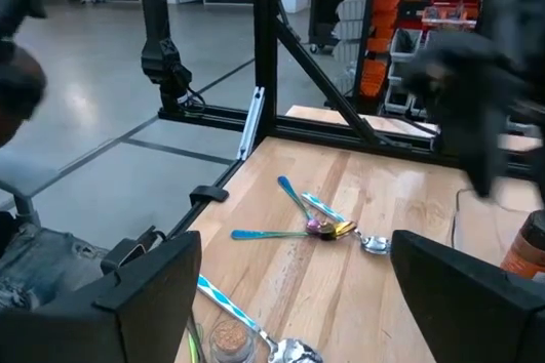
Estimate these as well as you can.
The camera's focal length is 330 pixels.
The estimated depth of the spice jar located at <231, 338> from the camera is 288 mm.
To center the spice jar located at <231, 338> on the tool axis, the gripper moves 39 mm to the left and 170 mm down.
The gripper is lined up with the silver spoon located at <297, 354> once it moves 21 mm to the right and 203 mm down.
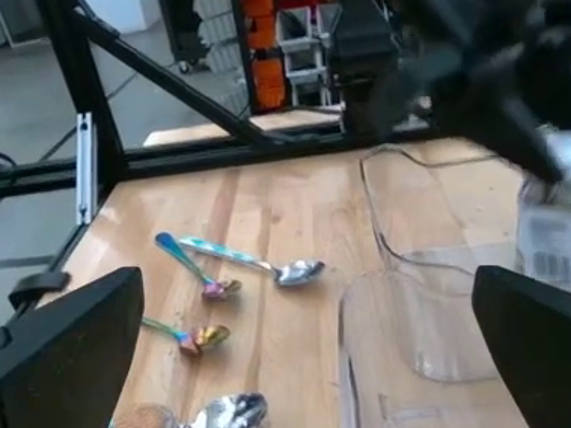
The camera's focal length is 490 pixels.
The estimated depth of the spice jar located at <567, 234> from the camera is 284 mm.
